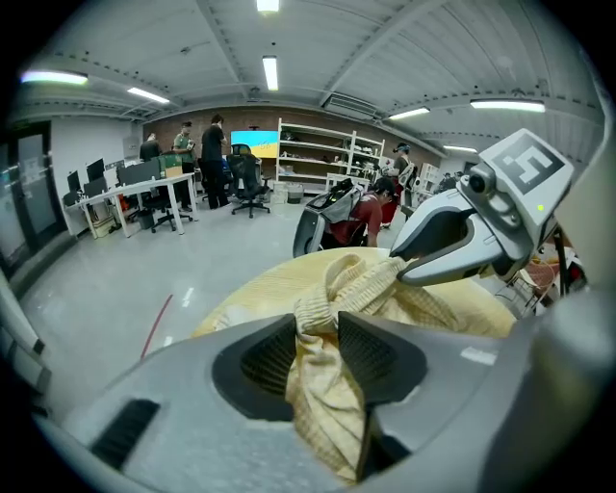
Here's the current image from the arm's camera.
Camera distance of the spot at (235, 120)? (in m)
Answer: 3.19 metres
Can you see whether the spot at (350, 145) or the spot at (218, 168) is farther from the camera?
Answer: the spot at (350, 145)
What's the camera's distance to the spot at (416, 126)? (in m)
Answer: 3.47 metres
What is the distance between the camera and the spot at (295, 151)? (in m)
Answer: 3.89 metres
